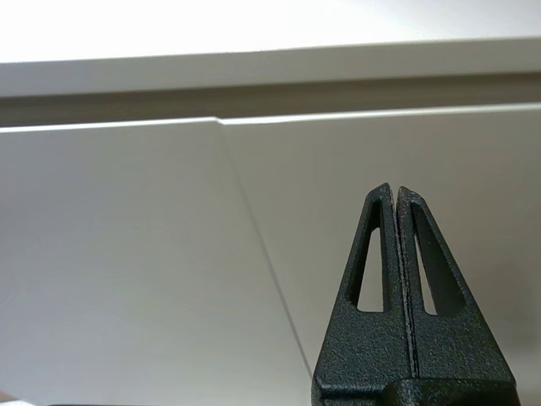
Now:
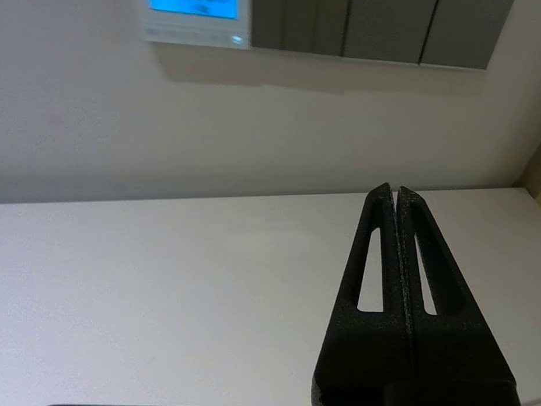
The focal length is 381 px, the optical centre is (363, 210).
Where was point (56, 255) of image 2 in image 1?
out of view
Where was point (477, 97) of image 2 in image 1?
out of view
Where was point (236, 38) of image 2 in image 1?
out of view
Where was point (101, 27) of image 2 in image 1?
out of view
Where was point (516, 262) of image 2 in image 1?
out of view
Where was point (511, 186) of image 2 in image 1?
out of view
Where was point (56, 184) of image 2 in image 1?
out of view
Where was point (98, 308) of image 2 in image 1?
out of view
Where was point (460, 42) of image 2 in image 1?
out of view
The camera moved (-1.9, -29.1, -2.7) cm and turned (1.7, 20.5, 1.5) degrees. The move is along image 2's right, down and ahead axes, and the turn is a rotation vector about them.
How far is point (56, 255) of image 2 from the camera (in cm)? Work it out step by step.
Match in image 1: out of view, so can't triangulate
Depth: about 34.8 cm
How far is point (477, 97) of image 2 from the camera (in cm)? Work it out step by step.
Match in image 1: out of view, so can't triangulate
Depth: about 45.1 cm
